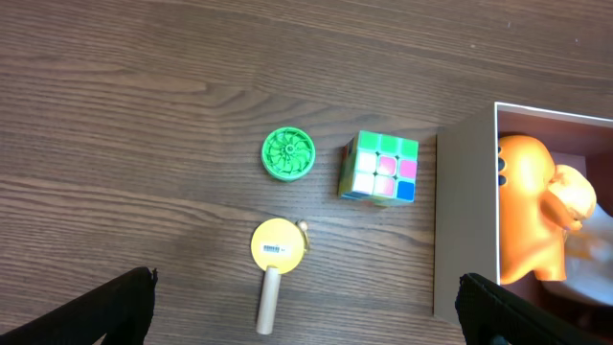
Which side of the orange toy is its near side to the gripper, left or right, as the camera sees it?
left
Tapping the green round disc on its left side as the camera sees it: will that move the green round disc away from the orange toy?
no
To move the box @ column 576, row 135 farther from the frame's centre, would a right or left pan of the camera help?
left
